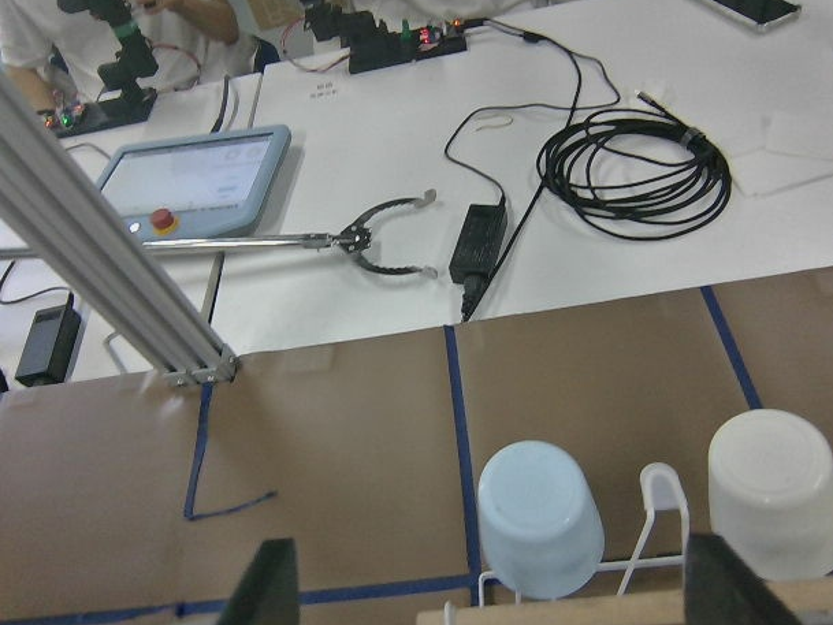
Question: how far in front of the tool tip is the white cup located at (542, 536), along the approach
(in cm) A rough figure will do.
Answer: 15

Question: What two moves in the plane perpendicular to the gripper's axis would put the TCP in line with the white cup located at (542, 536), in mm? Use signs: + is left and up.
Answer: [-39, -69]

